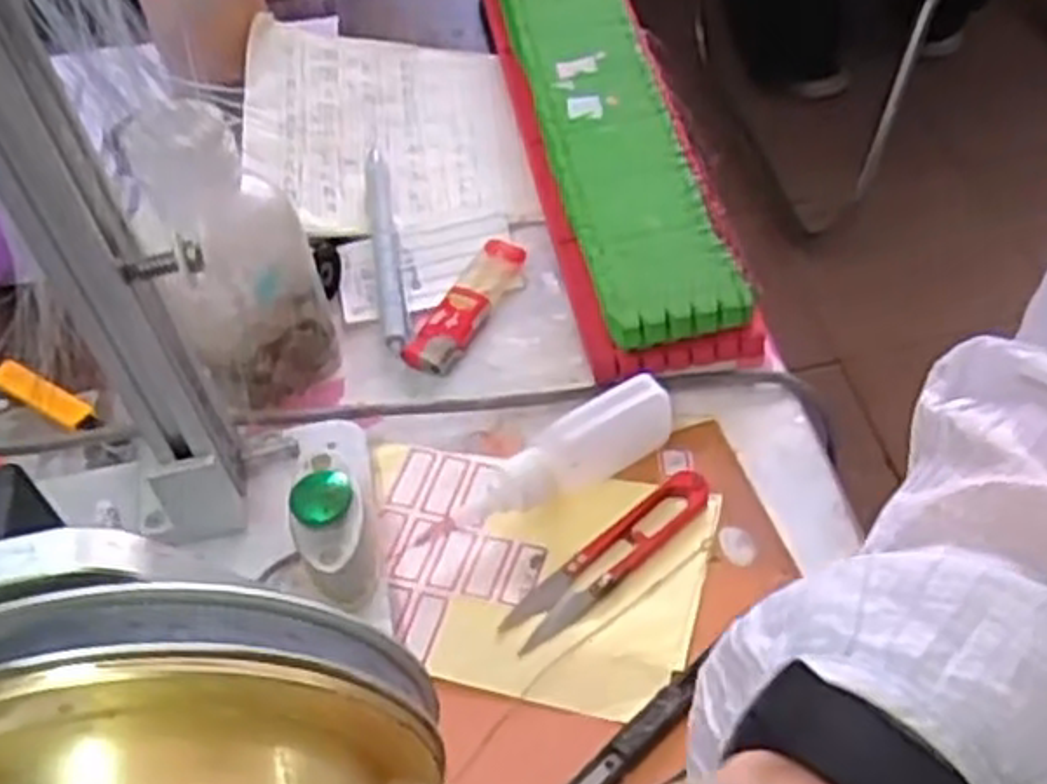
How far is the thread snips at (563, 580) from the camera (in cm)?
44.7
